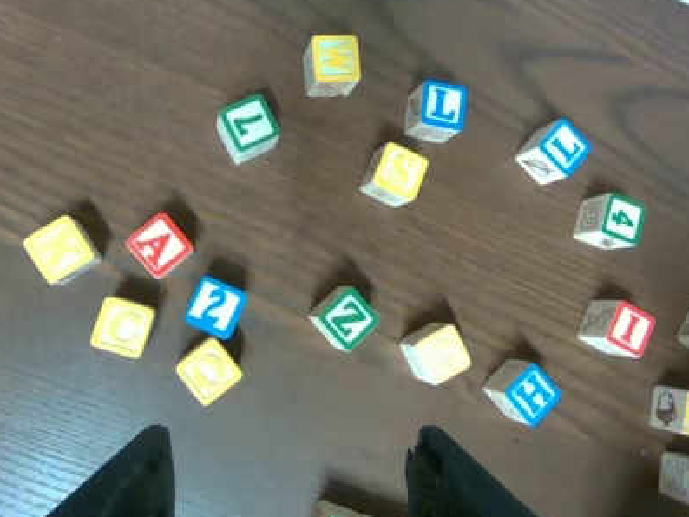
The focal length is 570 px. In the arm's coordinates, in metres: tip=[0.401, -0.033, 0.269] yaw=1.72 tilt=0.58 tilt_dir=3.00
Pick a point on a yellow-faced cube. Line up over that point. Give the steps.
Yellow-faced cube: pixel (65, 255)
Where the gripper would land: (208, 355)
Gap right in the image ≈ -0.083 m
Gap up in the image ≈ 0.057 m
Image right, in the arm's axes = (cos(yaw), sin(yaw)) = (cos(1.72), sin(1.72)) = (-0.149, 0.989)
Image up, in the arm's axes = (-sin(yaw), cos(yaw)) = (-0.989, -0.149)
Move = gap right × image right + gap up × image up = -0.083 × (-0.149, 0.989) + 0.057 × (-0.989, -0.149) = (-0.044, -0.091) m
Goal = tip + move = (0.401, -0.033) + (-0.044, -0.091) = (0.357, -0.124) m
Length of the move = √((-0.044)² + (-0.091)²) = 0.101 m
Lined up before the move (within 0.02 m)? 0.101 ≥ 0.02, so no
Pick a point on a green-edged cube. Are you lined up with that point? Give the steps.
Green-edged cube: pixel (250, 130)
Where the gripper would land: (208, 355)
Gap right in the image ≈ 0.024 m
Gap up in the image ≈ 0.137 m
Image right, in the arm's axes = (cos(yaw), sin(yaw)) = (cos(1.72), sin(1.72)) = (-0.149, 0.989)
Image up, in the arm's axes = (-sin(yaw), cos(yaw)) = (-0.989, -0.149)
Move = gap right × image right + gap up × image up = 0.024 × (-0.149, 0.989) + 0.137 × (-0.989, -0.149) = (-0.139, 0.003) m
Goal = tip + move = (0.401, -0.033) + (-0.139, 0.003) = (0.262, -0.030) m
Length of the move = √((-0.139)² + 0.003²) = 0.139 m
Lined up (within 0.02 m)? 0.139 ≥ 0.02, so no
